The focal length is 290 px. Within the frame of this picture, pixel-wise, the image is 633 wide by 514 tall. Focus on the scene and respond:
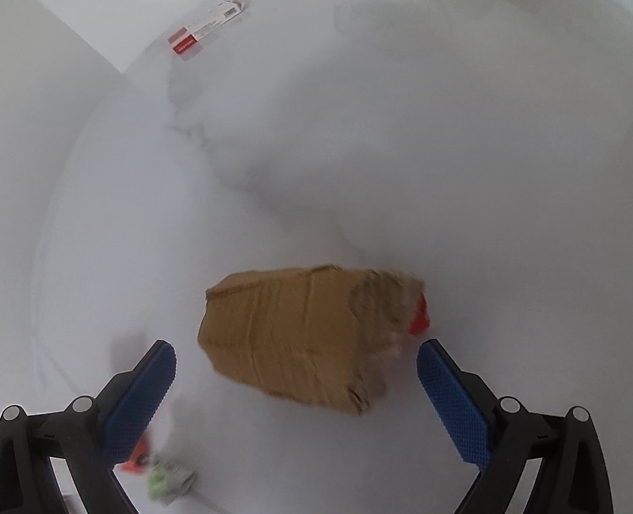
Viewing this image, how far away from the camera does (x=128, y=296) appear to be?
0.731ft

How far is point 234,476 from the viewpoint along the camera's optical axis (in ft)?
0.481

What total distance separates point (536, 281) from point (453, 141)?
0.102m

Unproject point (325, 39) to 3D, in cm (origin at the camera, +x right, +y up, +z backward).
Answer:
(1.4, 22.6, -24.6)

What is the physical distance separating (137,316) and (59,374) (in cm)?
18.9

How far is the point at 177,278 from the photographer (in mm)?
208

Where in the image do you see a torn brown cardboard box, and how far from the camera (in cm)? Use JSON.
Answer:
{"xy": [305, 332], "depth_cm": 10.7}

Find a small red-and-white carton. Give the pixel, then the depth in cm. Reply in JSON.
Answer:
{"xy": [205, 29], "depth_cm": 34.8}

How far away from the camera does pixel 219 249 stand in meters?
0.203

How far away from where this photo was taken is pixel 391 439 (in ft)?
0.427

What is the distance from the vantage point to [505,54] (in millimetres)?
174

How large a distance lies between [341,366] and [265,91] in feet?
0.817

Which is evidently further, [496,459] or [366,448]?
[366,448]

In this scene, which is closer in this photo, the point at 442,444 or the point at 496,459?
the point at 496,459

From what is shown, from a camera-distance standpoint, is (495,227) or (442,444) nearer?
(442,444)

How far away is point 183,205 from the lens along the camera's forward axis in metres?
0.231

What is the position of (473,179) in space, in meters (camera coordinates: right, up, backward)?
(0.097, 0.047, -0.158)

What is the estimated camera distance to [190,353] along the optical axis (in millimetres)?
185

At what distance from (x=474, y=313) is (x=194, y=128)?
0.954ft
